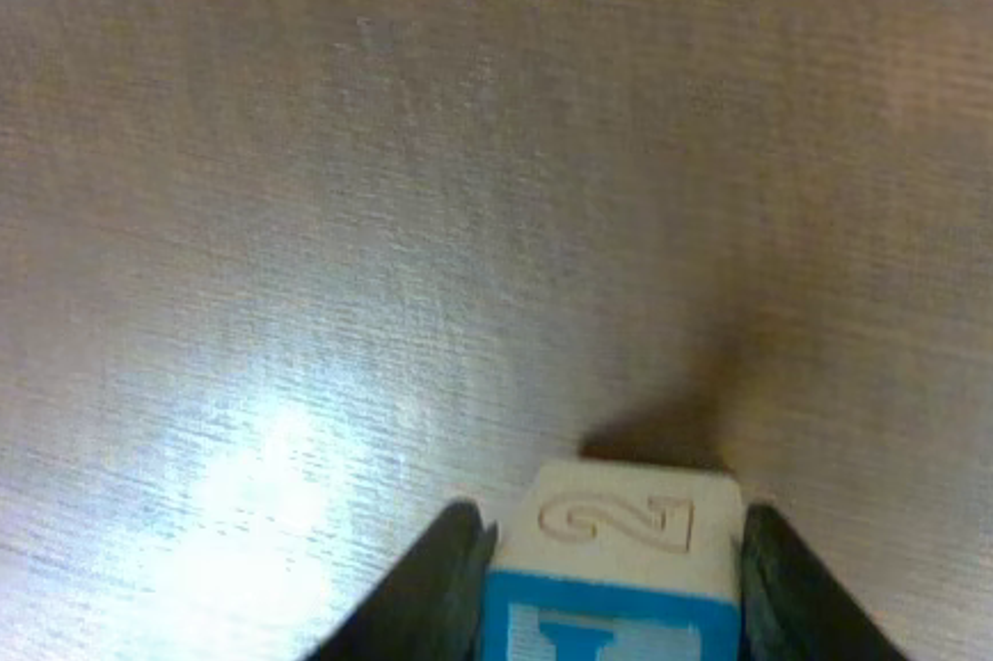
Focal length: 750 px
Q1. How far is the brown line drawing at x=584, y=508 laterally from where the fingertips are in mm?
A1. left 3

